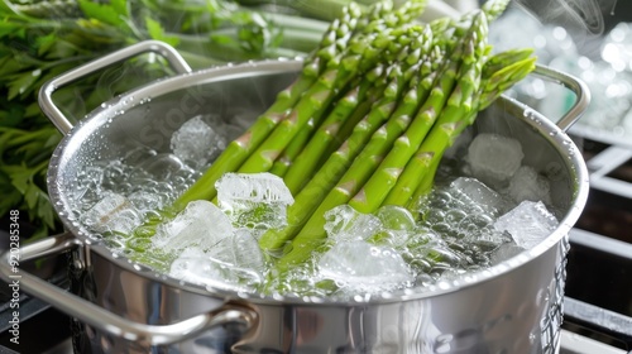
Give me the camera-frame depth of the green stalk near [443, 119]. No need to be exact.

roughly 0.63 m

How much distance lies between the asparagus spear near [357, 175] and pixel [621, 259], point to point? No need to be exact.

roughly 0.17 m

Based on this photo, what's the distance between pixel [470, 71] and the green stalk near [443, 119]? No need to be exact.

roughly 0.03 m

